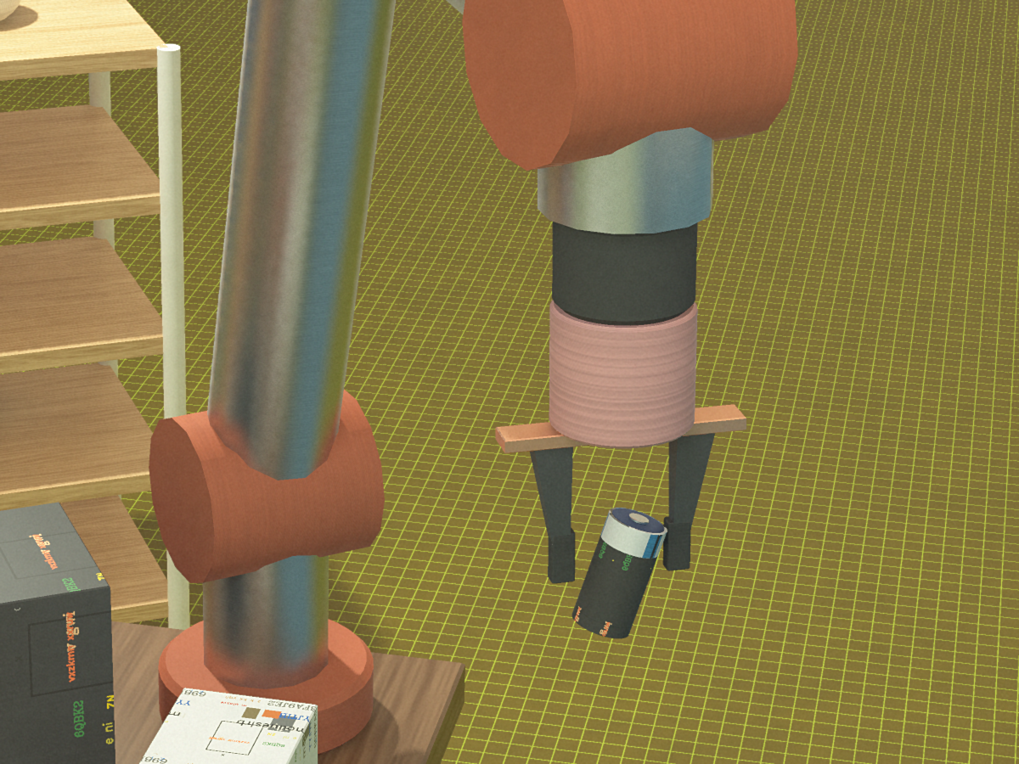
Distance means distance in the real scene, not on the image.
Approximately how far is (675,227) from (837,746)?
1848 mm

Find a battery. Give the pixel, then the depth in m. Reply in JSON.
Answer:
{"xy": [619, 573], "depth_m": 1.193}

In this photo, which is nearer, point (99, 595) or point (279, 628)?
point (99, 595)

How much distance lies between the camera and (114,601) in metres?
2.797

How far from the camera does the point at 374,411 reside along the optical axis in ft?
11.829

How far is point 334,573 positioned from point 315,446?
5.616 ft

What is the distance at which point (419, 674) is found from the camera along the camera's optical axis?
5.423ft

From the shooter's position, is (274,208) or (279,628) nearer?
(274,208)

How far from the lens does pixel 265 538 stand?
1.511m

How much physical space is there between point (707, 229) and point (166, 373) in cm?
167.2

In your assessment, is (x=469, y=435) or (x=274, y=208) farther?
(x=469, y=435)

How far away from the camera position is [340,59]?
4.457 ft

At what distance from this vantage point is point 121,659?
1658mm

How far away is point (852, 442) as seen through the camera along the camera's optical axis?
3565mm

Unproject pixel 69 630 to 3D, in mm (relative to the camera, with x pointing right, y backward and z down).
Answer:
(-220, -1419, 124)

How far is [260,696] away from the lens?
1.556 metres

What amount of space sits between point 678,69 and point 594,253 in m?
0.087

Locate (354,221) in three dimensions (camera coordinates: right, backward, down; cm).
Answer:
(-7.8, -142.8, -8.1)
